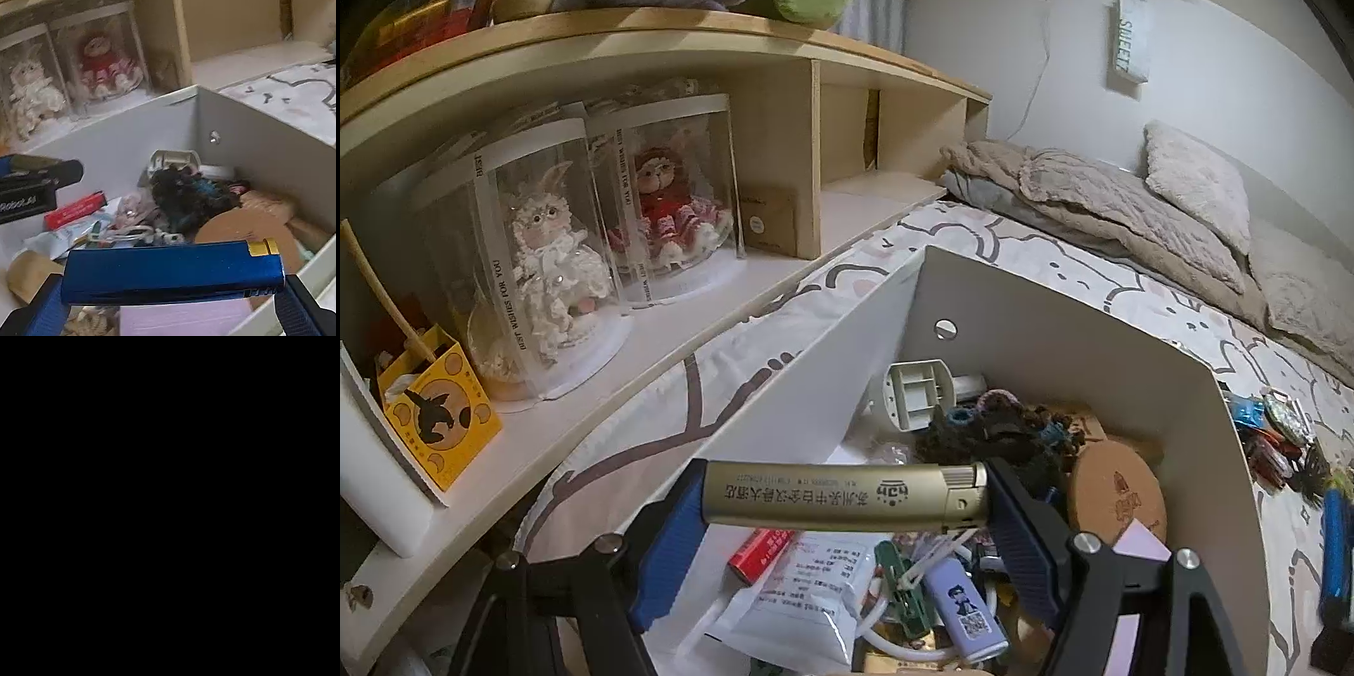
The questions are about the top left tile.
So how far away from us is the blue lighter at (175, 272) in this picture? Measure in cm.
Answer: Estimated at 10.5 cm.
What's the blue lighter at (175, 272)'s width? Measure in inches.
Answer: Looks like 0.8 in.
